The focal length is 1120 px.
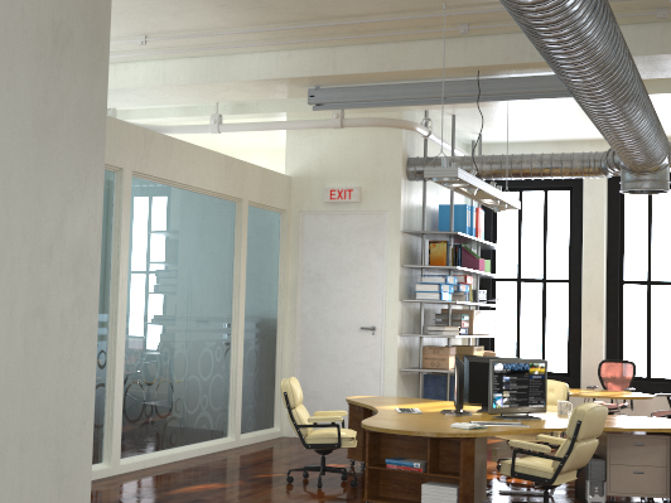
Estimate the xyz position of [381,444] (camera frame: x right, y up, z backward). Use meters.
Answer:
(0.38, -1.68, -9.90)

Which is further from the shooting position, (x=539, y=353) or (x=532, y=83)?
(x=539, y=353)

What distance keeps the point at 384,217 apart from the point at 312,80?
3.31 meters

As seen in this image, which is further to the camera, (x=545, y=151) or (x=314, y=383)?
(x=545, y=151)

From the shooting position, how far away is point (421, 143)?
51.5 ft

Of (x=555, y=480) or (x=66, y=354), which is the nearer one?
(x=66, y=354)

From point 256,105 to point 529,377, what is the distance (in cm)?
577

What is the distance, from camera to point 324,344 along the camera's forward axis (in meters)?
15.0

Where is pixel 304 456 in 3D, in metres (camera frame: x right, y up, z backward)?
(-0.37, -2.37, -13.03)

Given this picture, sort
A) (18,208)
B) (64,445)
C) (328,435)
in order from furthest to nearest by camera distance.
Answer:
1. (328,435)
2. (64,445)
3. (18,208)

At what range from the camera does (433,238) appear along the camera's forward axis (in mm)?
15796

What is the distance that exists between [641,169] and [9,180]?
25.8ft

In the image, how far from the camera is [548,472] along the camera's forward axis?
9265 mm

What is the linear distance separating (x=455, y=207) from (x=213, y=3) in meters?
6.80

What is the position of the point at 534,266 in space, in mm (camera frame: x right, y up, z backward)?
(4033, -304, -23784)

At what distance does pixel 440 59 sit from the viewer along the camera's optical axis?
11325mm

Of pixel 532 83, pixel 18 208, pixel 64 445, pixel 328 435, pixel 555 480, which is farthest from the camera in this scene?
pixel 532 83

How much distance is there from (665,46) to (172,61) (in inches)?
200

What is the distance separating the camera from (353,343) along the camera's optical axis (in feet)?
48.7

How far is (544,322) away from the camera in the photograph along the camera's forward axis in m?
18.0

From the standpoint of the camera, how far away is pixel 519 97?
1157 centimetres

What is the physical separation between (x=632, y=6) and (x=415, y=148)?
216 inches

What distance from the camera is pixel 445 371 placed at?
577 inches
